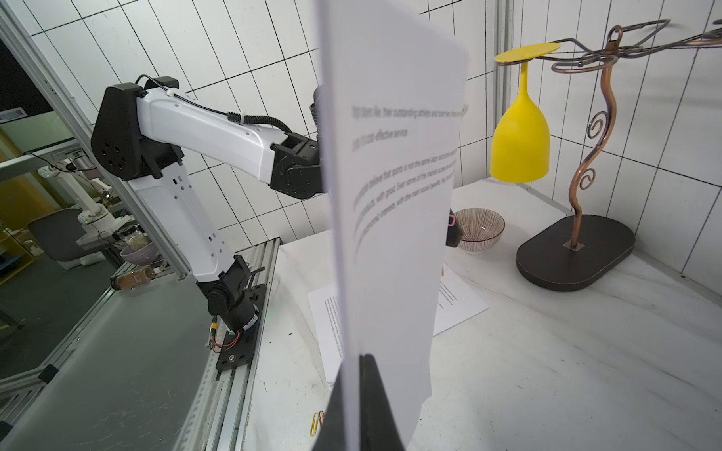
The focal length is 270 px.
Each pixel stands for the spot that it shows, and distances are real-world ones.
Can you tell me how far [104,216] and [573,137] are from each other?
65.19 inches

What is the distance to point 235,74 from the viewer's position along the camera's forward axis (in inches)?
24.41

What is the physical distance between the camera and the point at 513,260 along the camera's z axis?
539 millimetres

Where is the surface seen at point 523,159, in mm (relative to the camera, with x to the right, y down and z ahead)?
(248, -94, 409)

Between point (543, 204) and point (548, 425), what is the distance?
0.476 metres

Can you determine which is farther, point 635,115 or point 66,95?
point 66,95

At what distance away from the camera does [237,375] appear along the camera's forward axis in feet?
1.583

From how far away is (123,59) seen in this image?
1.863 ft

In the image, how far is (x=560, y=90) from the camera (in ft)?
1.902

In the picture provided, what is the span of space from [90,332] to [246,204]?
495mm

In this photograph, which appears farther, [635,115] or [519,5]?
[519,5]

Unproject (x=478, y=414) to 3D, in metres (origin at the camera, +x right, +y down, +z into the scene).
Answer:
(0.152, 0.228, 0.352)

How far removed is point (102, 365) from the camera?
0.578 metres

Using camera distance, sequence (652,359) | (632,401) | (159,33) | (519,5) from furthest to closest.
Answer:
(519,5) > (159,33) > (652,359) > (632,401)

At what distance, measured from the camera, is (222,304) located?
48.5 centimetres

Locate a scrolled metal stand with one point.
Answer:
[576, 252]

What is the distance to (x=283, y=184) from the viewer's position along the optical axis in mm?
348

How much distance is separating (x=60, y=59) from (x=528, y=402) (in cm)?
103.4

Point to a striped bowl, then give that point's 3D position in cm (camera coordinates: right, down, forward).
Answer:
(479, 228), at (26.3, 0.5, 59.9)
